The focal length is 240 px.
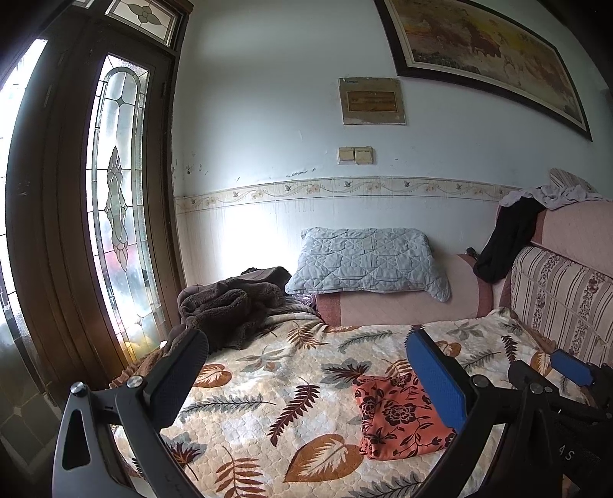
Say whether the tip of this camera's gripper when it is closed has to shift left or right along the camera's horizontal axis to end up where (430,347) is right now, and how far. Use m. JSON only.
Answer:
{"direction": "right", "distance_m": 0.058}

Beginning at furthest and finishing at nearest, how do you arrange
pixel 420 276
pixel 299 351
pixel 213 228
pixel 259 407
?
pixel 213 228 > pixel 420 276 > pixel 299 351 > pixel 259 407

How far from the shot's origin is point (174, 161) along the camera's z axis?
3.833ft

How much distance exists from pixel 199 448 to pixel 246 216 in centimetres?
111.7

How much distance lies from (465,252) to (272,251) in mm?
1064

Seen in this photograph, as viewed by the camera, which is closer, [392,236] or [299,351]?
[299,351]

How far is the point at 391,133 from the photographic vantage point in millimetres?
998

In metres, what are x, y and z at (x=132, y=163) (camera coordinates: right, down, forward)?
(-0.888, -0.511, 0.877)

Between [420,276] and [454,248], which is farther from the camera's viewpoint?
[454,248]

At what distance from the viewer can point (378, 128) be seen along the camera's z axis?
3.295 feet

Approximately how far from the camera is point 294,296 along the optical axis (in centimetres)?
104.2

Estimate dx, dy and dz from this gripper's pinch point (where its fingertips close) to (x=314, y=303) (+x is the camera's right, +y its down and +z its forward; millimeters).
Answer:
(37, 139, 879)

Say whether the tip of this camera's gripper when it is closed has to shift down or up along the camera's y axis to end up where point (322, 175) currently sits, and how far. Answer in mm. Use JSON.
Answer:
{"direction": "up", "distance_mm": 476}

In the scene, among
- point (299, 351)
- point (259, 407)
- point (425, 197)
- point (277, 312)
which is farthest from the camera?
point (425, 197)

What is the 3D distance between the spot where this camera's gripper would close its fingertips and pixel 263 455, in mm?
424

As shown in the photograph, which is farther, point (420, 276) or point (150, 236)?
point (150, 236)

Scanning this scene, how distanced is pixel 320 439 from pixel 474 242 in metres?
1.198

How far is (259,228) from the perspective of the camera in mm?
1249

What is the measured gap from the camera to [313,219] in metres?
1.181

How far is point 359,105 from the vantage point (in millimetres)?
985

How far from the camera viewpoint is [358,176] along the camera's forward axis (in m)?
1.087

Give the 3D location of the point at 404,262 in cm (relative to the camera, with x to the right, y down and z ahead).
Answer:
(37.6, -0.4, 83.9)

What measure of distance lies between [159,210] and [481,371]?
160.1 centimetres

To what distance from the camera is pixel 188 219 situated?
132.0 cm

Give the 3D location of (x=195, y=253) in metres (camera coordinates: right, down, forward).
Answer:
(-0.695, -0.064, 1.366)

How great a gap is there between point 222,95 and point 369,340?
149.1 cm

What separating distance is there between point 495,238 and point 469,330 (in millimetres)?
478
